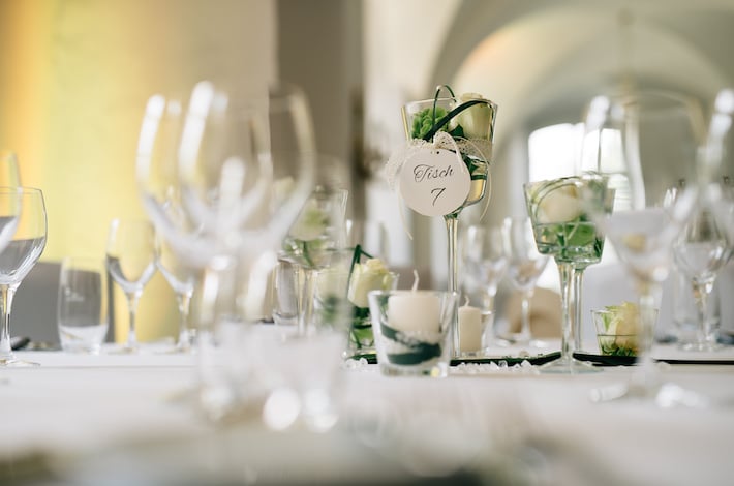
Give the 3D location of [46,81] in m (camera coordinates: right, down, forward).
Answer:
(-1.27, -0.64, 3.10)

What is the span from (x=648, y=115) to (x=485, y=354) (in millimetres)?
476

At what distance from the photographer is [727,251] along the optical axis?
1158mm

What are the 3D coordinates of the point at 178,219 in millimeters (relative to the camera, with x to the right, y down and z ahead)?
(-125, -15, 516)

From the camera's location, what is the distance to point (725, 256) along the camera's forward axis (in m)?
1.17

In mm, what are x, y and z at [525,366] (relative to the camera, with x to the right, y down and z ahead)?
(163, 127, 803)

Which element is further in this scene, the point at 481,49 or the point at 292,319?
the point at 481,49

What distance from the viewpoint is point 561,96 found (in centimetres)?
1083

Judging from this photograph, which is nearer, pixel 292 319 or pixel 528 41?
pixel 292 319

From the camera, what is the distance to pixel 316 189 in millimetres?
774

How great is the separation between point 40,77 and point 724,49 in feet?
25.9

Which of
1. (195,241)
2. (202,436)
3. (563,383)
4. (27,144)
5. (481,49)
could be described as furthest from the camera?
(481,49)

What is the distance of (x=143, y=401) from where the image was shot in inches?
22.3

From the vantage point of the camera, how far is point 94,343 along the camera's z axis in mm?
1263

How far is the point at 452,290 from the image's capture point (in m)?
0.88

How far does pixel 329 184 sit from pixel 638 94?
0.24 meters

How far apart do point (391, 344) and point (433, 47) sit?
6.02 metres

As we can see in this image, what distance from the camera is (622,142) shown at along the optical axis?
59cm

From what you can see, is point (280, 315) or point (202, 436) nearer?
point (202, 436)

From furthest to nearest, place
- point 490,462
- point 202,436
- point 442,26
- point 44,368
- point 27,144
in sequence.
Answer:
point 442,26 > point 27,144 > point 44,368 > point 202,436 > point 490,462

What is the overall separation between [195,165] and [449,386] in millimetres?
281

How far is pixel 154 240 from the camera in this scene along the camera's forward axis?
1.23 m

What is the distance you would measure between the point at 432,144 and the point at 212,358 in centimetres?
44
